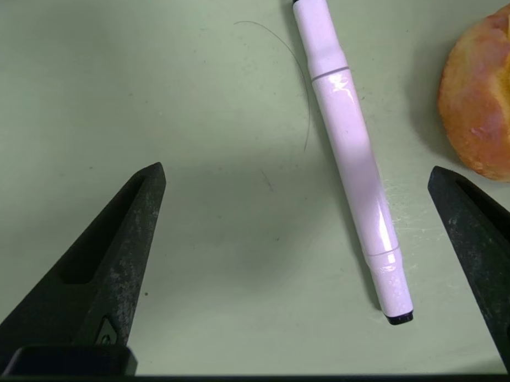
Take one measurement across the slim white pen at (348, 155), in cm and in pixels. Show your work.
Actual span: about 1.6 cm
Opposite edges: (335, 159), (371, 149)
Span in pixels = sqrt((371 - 335)^2 + (159 - 149)^2) = 37 px
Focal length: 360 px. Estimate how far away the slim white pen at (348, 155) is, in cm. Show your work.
Distance from the camera = focal length * actual span / span in pixels = 360 * 1.6 / 37 = 15.6 cm
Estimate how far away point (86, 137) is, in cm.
16.2
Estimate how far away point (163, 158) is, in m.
0.164
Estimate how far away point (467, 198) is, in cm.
10.2
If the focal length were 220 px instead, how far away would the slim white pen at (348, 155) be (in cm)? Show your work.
Distance from the camera = focal length * actual span / span in pixels = 220 * 1.6 / 37 = 9.5 cm
